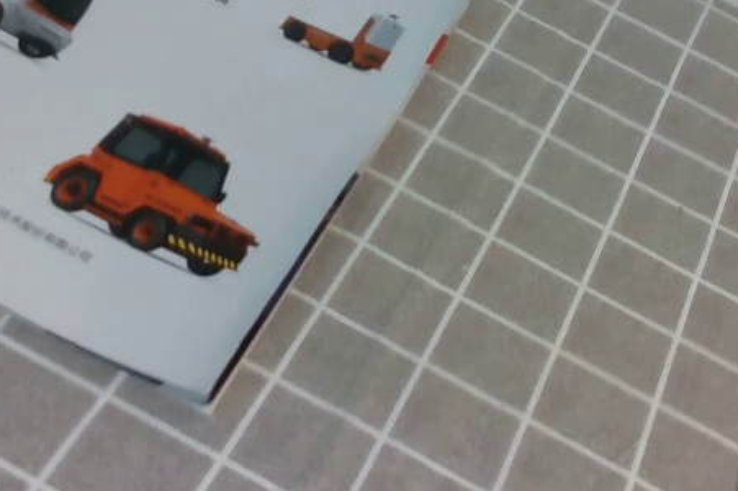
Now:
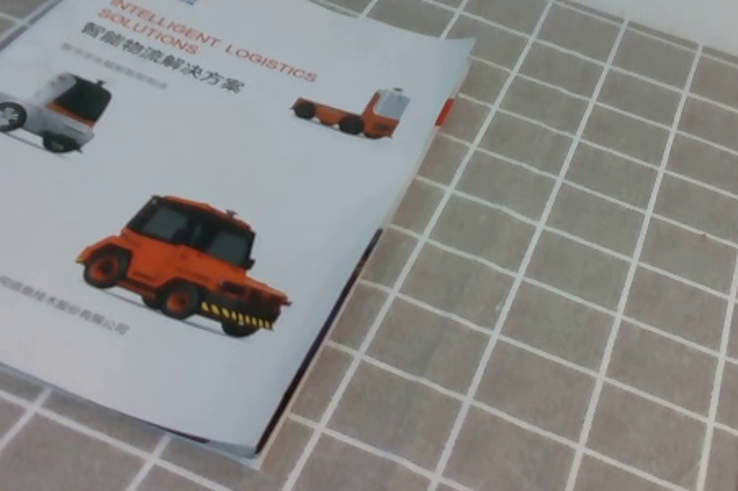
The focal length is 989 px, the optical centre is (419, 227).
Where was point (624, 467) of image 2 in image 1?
[565, 442]
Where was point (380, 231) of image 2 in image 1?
[356, 175]
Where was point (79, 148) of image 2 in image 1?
[55, 53]
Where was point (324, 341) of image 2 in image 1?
[288, 288]
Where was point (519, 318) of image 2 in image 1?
[484, 280]
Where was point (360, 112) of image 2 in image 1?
[352, 38]
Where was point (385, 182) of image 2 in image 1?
[368, 120]
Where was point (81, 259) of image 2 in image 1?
[49, 177]
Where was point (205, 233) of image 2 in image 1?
[178, 159]
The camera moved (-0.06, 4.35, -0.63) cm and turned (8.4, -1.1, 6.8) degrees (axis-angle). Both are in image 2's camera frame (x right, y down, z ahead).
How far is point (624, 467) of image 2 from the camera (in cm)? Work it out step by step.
In image 1: (565, 442)
Lens distortion: small
Corrected for the turn = (565, 442) rotated by (-8.4, 1.1, -6.8) degrees = (626, 579)
Shift in y = 579 - 467 = 112 px
Pixels from centre = 579 - 227 = 352 px
Depth = (focal length · move down - pixels from centre · move ahead) / shift = (989 · 4.35 - 352 · (-0.63)) / 112 = (4302.15 - (-221.76)) / 112 = 4523.91 / 112 = 40.4 cm
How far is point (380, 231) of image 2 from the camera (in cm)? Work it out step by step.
In image 1: (356, 175)
Lens distortion: small
Corrected for the turn = (356, 175) rotated by (-8.4, 1.1, -6.8) degrees = (378, 327)
Shift in y = 327 - 231 = 96 px
Pixels from centre = 327 - 227 = 100 px
Depth = (focal length · move down - pixels from centre · move ahead) / shift = (989 · 4.35 - 100 · (-0.63)) / 96 = (4302.15 - (-63)) / 96 = 4365.15 / 96 = 45.5 cm
